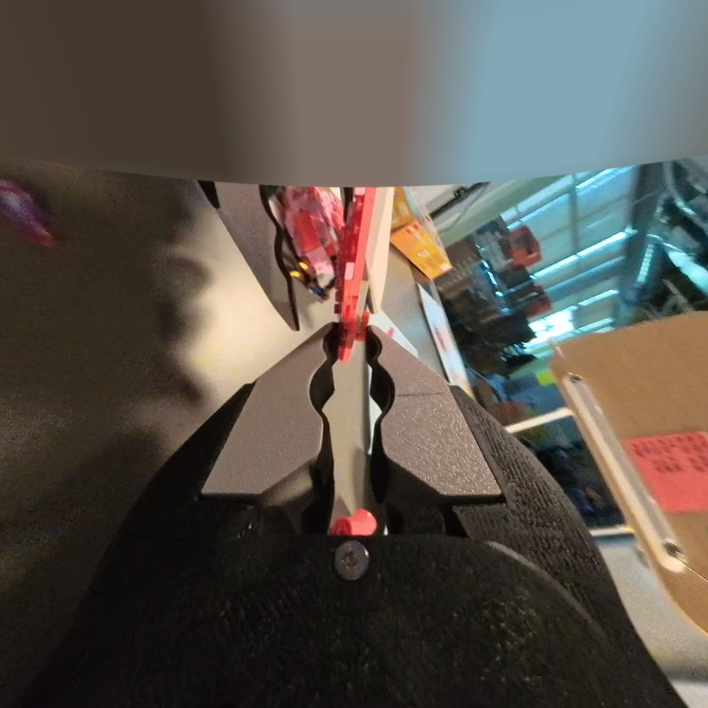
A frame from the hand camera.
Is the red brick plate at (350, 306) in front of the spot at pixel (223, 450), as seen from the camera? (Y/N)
N.

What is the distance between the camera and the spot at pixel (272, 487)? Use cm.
Roughly 7cm.

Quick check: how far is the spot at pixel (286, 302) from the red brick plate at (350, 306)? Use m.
Roughly 0.04m.

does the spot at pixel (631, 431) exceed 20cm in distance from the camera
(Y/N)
Y.

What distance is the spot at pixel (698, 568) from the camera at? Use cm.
Roughly 28cm.

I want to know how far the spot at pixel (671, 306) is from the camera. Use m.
Roughly 4.42m.

